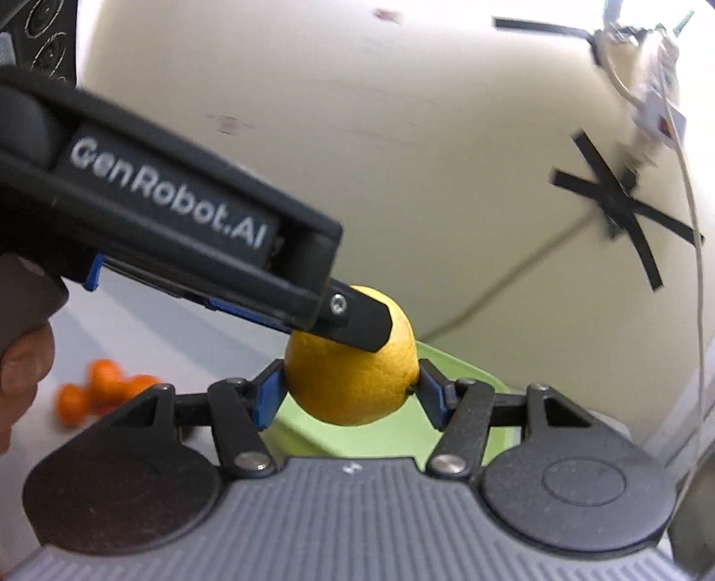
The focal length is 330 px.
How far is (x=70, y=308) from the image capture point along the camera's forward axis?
288 millimetres

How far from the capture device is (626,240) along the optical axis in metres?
0.281

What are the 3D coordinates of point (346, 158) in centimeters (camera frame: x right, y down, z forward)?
(-0.6, -15.7, 37.9)

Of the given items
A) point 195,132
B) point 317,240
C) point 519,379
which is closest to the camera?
point 317,240

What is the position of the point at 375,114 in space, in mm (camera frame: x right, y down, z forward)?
(29, -202, 348)

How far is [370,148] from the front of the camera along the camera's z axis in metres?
0.365

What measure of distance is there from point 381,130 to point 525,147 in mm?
165

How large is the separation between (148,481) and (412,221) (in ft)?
1.201

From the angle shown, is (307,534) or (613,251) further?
(613,251)

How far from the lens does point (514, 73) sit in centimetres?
27.3

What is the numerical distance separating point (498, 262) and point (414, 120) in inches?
7.28

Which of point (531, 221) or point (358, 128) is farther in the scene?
point (358, 128)

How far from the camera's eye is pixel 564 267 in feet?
1.060

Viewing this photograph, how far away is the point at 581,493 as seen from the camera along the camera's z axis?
3.9 centimetres

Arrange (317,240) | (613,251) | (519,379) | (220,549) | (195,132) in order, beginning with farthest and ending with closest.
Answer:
1. (195,132)
2. (519,379)
3. (613,251)
4. (317,240)
5. (220,549)

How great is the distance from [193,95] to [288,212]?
520 millimetres

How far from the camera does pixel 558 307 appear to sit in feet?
1.109

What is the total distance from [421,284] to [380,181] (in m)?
0.132

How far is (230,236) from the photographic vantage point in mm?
63

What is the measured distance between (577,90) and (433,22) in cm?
17.9

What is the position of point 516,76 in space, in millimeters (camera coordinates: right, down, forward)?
(179, -231, 274)

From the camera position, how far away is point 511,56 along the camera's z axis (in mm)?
266

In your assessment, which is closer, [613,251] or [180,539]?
[180,539]
